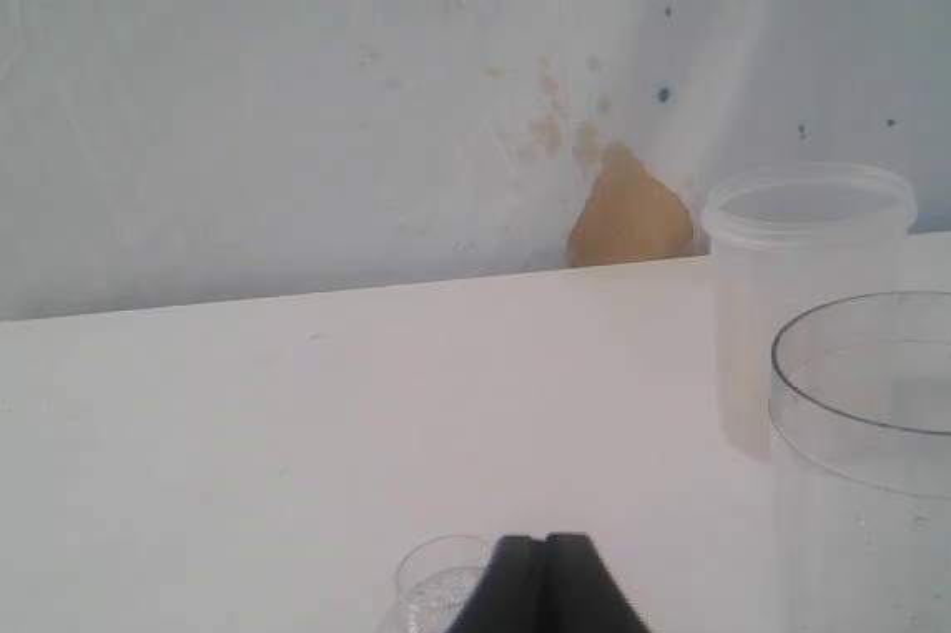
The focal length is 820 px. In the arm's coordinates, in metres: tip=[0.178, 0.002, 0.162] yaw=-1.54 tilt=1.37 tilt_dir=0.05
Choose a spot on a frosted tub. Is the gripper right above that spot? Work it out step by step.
Frosted tub: at (807, 283)
Going straight down, the gripper lands: below the picture
Error right in the picture ≈ 0.119 m
Error up in the picture ≈ 0.258 m
Picture right, in the arm's axes = (cos(yaw), sin(yaw)) = (cos(-1.54), sin(-1.54)) = (0.031, -1.000)
Picture up, in the arm's axes = (-sin(yaw), cos(yaw)) = (1.000, 0.031)
Move = error right × picture right + error up × picture up = 0.119 × (0.031, -1.000) + 0.258 × (1.000, 0.031) = (0.262, -0.111) m
Target = tip + move = (0.178, 0.002) + (0.262, -0.111) = (0.440, -0.109) m
Length of the move = √(0.262² + (-0.111)²) = 0.285 m
Lined up (within 0.02 m)? 0.285 ≥ 0.02, so no
